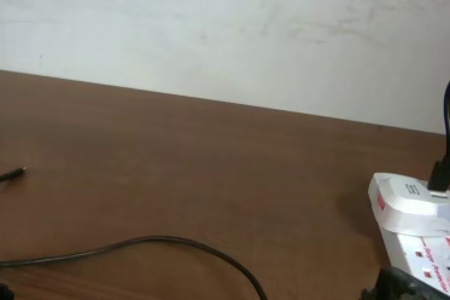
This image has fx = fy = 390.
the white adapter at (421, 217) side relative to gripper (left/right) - Right
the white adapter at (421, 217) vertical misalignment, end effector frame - 0.126 metres down
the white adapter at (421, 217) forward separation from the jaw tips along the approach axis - 0.203 metres
